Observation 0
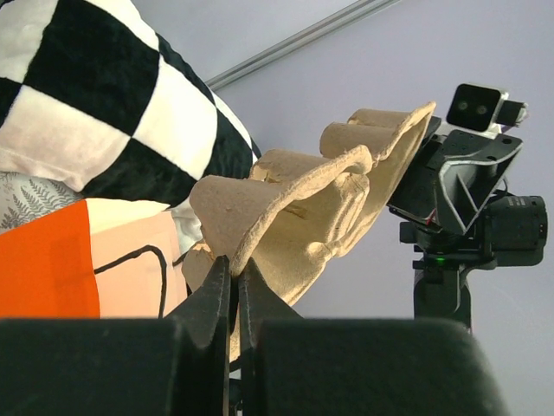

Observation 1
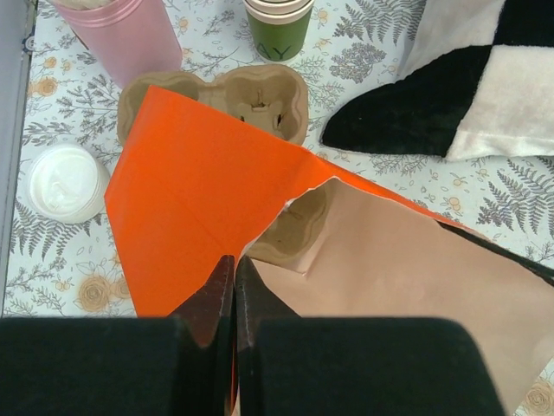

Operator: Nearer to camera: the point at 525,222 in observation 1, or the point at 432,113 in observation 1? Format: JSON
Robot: {"answer": "point at 432,113 in observation 1"}
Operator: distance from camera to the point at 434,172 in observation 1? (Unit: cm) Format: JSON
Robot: {"answer_cm": 47.0}
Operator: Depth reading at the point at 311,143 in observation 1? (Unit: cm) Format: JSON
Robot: {"answer_cm": 47.8}
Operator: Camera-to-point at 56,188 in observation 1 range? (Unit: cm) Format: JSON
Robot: {"answer_cm": 42.5}
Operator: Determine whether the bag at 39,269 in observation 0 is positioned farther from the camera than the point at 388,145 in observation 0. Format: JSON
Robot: {"answer": true}
